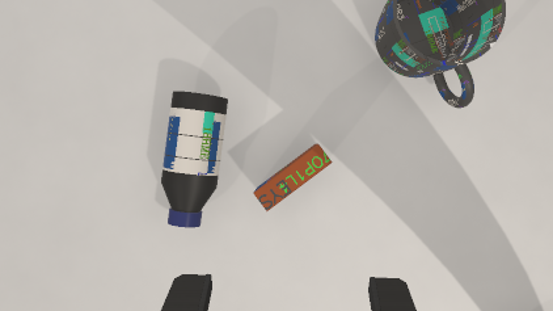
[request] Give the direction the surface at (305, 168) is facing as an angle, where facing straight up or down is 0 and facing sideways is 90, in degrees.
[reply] 0 deg
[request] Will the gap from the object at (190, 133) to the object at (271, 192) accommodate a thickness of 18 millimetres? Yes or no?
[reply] yes
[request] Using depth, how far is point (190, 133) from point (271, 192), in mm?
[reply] 88 millimetres
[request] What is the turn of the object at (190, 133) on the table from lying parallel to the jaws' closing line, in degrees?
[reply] 84 deg
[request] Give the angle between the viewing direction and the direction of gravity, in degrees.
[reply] 2 deg
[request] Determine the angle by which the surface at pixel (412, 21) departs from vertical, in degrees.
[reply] 90 deg
